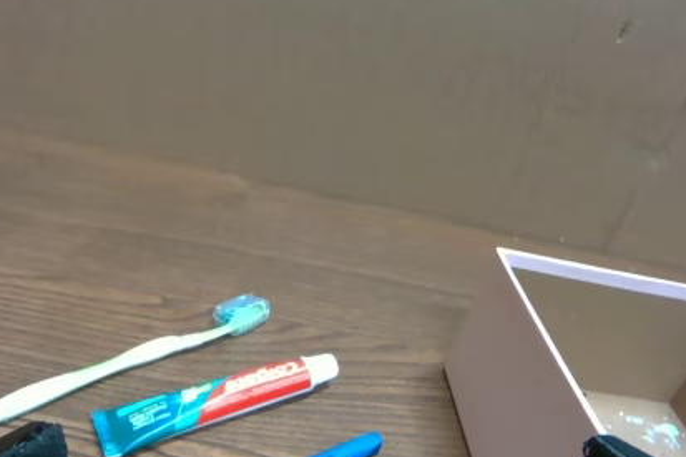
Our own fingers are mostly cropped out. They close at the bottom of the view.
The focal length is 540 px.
<question>Am I, at my fingertips, closer than 0.35 metres to the blue handle?</question>
<answer>Yes.</answer>
